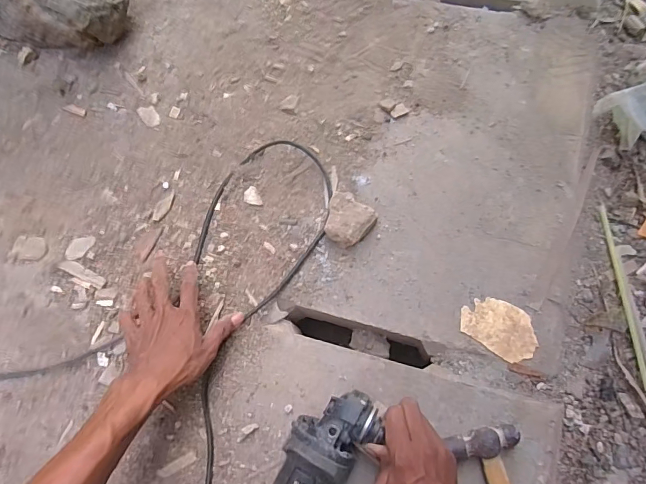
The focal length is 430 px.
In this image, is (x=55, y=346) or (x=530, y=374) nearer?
(x=530, y=374)

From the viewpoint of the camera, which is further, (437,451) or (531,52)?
(531,52)

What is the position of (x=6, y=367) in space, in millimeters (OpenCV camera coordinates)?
(-378, 151, 547)

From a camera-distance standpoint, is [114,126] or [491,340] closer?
[491,340]

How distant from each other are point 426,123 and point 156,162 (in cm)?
40.6

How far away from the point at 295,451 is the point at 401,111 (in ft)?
1.610

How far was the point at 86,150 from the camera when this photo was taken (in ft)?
2.140

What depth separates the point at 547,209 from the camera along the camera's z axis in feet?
1.848

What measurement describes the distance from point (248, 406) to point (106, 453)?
173 millimetres

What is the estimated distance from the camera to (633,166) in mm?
579

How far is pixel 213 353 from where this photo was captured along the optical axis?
1.647ft

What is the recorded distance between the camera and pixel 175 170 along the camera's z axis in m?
0.647

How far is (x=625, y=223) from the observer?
55.5 centimetres

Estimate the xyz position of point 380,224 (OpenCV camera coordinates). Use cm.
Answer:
(8.2, -2.5, 59.4)

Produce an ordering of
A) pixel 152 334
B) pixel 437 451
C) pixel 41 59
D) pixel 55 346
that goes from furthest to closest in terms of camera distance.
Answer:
1. pixel 41 59
2. pixel 55 346
3. pixel 152 334
4. pixel 437 451

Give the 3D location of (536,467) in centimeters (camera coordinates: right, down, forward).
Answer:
(24.2, 25.5, 46.2)

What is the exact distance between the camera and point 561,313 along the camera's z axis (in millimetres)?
514

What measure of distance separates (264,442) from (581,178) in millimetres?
549

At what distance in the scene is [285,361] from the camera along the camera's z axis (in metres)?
0.546

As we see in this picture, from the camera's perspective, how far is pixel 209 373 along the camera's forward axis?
1.806 feet

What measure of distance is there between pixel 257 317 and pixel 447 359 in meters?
0.251

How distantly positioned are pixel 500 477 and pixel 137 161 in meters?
0.629

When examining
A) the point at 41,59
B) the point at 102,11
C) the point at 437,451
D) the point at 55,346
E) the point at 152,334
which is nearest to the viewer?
the point at 437,451
